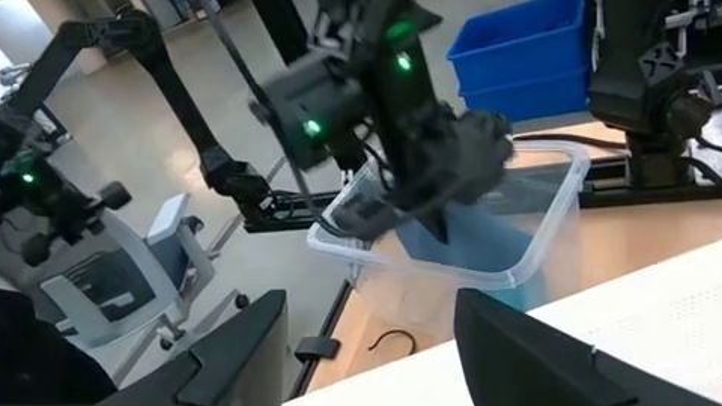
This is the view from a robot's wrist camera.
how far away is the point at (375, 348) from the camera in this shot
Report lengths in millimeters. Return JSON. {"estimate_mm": 581}
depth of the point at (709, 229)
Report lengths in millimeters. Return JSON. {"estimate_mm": 522}
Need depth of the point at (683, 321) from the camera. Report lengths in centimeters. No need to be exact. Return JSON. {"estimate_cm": 27}
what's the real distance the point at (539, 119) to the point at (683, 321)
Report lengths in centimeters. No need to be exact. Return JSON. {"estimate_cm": 231}
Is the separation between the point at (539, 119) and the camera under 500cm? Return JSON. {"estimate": true}
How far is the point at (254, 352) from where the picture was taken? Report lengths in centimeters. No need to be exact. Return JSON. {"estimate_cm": 7}
